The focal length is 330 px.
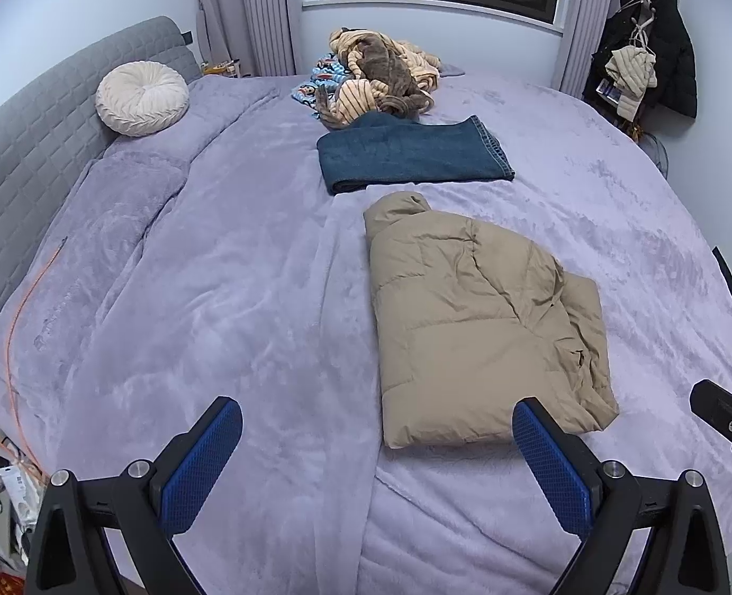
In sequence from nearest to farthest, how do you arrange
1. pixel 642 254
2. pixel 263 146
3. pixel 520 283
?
pixel 520 283 → pixel 642 254 → pixel 263 146

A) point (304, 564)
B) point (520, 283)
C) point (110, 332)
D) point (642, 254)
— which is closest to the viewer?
point (304, 564)

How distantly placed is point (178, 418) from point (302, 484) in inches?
7.37

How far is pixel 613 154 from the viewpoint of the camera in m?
0.803

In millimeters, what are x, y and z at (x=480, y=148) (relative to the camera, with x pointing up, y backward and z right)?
(367, -709, 278)

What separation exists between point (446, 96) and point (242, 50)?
1472 mm

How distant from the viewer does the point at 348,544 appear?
281 mm

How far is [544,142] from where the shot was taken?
820 mm

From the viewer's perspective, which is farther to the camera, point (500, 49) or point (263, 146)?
point (500, 49)

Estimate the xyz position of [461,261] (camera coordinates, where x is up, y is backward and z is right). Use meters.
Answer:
(0.044, -0.389, 0.117)

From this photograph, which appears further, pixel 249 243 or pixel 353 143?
pixel 353 143

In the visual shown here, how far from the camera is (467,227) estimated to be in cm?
41.7

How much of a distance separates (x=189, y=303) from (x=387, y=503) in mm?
413

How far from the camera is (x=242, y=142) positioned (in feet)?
2.459

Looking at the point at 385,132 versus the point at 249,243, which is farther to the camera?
the point at 385,132

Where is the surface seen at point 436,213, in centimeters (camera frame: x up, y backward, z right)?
(11.8, -43.9, 9.8)

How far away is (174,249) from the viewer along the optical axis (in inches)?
21.33

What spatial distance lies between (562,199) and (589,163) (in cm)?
31.3

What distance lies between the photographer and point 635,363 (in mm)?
398

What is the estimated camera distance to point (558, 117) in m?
0.944

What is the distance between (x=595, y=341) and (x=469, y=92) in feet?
3.575

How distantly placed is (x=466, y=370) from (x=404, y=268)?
0.150 m

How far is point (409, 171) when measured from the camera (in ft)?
2.191
